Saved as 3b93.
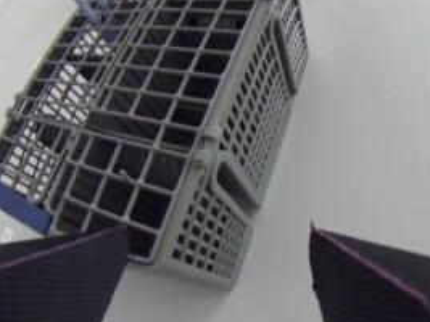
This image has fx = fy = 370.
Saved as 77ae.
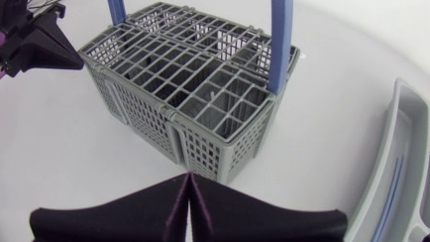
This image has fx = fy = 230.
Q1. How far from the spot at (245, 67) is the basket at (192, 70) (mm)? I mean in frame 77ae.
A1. 49 millimeters

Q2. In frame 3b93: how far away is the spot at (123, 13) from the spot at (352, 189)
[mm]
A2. 196 millimeters

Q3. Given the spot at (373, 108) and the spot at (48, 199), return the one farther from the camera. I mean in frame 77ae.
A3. the spot at (373, 108)

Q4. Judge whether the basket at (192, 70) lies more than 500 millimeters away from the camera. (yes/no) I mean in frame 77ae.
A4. no

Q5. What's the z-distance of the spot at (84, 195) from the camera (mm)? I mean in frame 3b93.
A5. 173 millimeters

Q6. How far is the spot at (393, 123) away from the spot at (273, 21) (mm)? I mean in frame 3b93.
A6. 130 millimeters

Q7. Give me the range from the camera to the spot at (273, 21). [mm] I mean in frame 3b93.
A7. 194 millimeters

